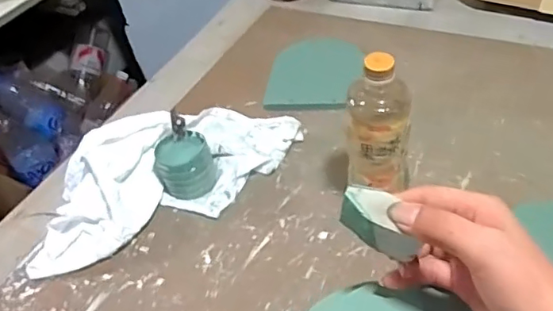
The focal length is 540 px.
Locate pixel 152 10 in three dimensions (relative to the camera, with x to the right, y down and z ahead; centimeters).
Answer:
(-34.7, -41.1, 160.5)

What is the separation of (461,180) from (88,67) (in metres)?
1.416

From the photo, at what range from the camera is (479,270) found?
0.271 m

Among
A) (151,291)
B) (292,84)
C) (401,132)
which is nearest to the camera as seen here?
(401,132)

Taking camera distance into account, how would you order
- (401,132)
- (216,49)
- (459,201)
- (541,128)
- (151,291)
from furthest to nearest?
(216,49) > (541,128) > (151,291) > (401,132) > (459,201)

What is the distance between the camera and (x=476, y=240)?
272 millimetres

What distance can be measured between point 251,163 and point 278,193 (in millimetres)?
59

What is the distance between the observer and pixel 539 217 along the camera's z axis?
0.613m

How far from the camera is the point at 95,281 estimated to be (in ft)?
2.135

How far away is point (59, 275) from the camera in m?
0.669

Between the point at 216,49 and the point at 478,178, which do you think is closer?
the point at 478,178

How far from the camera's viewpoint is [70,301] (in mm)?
638

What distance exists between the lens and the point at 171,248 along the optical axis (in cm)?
67.0

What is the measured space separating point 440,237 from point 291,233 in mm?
387

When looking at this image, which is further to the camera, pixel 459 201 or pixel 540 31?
pixel 540 31

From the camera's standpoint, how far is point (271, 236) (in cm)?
65.9

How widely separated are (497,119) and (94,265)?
558 millimetres

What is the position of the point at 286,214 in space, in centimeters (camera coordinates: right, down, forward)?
(1.4, 7.4, 68.1)

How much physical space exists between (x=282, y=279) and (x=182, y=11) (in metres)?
1.206

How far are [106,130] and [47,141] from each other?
3.272ft

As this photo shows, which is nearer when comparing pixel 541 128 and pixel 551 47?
pixel 541 128

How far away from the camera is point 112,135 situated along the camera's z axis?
2.438ft

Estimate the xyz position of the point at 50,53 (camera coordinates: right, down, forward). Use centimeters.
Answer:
(-70.2, -31.9, 180.8)
